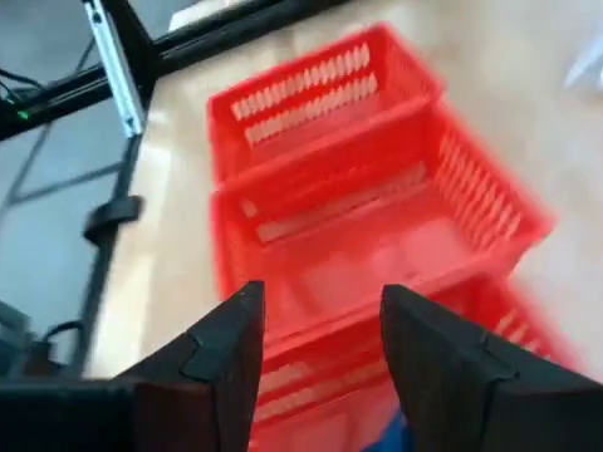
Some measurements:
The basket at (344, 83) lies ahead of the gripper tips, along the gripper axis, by 10.1 inches.
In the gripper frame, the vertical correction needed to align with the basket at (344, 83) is 2.0 inches up.
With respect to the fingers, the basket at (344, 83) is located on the right.
